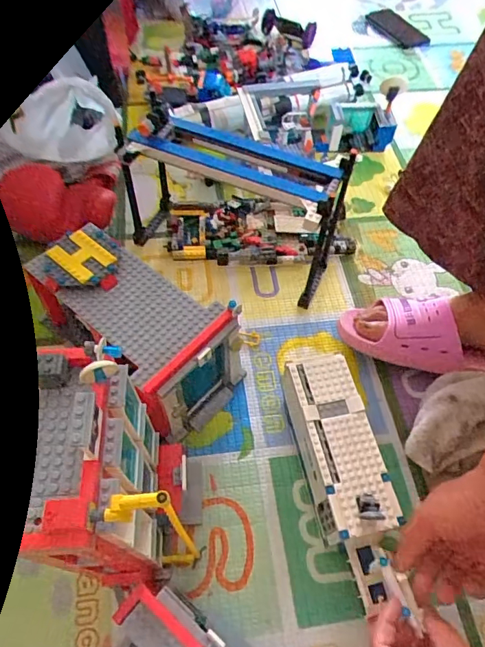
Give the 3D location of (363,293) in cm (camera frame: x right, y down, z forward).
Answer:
(17.5, -4.3, 66.9)

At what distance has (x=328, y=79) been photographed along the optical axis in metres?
0.833

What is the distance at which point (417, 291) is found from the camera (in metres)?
0.663

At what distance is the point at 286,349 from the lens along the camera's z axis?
60.9 cm

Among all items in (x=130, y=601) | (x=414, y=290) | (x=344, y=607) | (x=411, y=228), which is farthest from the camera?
(x=414, y=290)

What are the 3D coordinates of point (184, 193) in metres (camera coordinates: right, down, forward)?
(-0.097, -0.217, 0.771)

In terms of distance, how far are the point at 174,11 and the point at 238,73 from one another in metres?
0.386

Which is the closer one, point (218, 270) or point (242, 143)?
point (242, 143)

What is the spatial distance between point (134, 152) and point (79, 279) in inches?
6.93

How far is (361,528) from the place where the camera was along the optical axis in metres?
0.413

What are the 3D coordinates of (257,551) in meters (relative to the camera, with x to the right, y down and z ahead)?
(0.015, 0.234, 0.473)

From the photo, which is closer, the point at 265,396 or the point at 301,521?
the point at 301,521

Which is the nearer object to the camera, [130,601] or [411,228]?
[130,601]

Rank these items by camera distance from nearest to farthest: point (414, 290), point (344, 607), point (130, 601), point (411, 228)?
point (130, 601) < point (344, 607) < point (411, 228) < point (414, 290)

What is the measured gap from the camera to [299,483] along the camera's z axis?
509 mm

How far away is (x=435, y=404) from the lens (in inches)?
20.00

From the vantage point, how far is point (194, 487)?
0.502 metres

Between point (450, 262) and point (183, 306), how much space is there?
0.310 metres

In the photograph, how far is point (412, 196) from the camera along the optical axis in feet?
1.761

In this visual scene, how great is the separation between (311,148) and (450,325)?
0.427 metres

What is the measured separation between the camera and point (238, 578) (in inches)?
18.04

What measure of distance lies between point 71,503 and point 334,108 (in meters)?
0.816

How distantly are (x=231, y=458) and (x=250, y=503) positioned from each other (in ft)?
0.175
